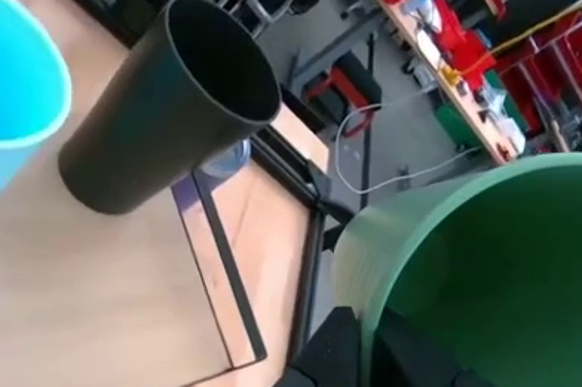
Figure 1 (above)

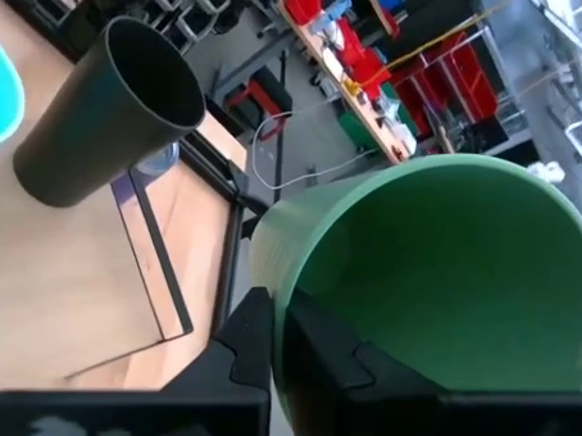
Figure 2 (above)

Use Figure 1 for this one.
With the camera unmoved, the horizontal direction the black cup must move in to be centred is right.
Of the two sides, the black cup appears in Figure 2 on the left.
